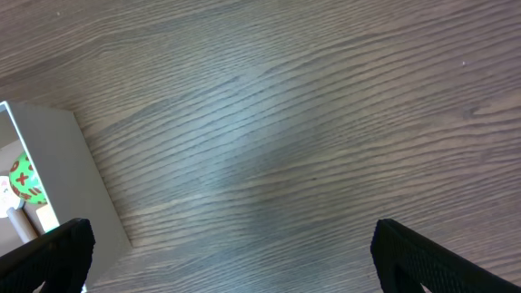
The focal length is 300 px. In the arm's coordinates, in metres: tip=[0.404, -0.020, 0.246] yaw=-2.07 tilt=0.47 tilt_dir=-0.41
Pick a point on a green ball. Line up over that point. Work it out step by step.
Green ball: at (25, 184)
Where the gripper would land: (238, 166)
Error right in the picture ≈ -0.217 m
Error up in the picture ≈ -0.015 m
Picture right, in the arm's axes = (cos(yaw), sin(yaw)) = (cos(-2.07), sin(-2.07)) = (-0.479, -0.878)
Picture up, in the arm's axes = (-sin(yaw), cos(yaw)) = (0.878, -0.479)
Move = error right × picture right + error up × picture up = -0.217 × (-0.479, -0.878) + (-0.015) × (0.878, -0.479) = (0.091, 0.198) m
Target = tip + move = (0.404, -0.020) + (0.091, 0.198) = (0.495, 0.178) m
Distance to move = √(0.091² + 0.198²) = 0.218 m
Lined up before moving (within 0.02 m)? 0.218 ≥ 0.02, so no
